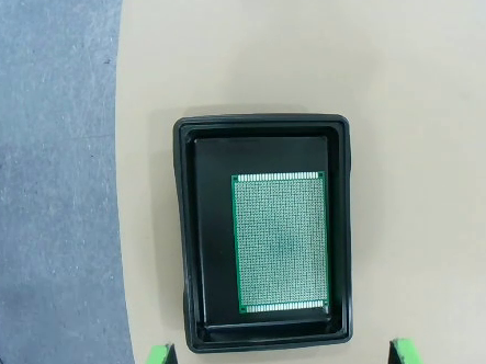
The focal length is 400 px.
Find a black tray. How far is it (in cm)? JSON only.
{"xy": [215, 148], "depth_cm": 32.4}
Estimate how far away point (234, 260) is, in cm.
33.5
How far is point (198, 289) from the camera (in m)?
0.322
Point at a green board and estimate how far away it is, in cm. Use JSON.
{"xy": [279, 206], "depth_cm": 33.6}
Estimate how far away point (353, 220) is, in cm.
34.8
